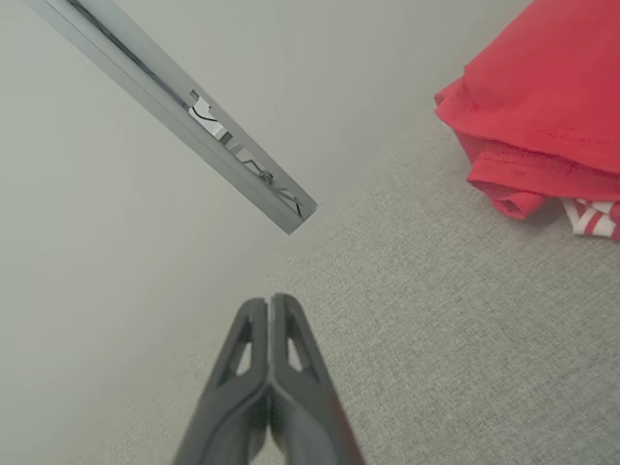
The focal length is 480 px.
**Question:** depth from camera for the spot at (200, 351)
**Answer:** 410 mm

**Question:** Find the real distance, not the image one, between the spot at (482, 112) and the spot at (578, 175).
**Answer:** 79 mm

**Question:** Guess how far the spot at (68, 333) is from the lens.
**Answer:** 771 mm

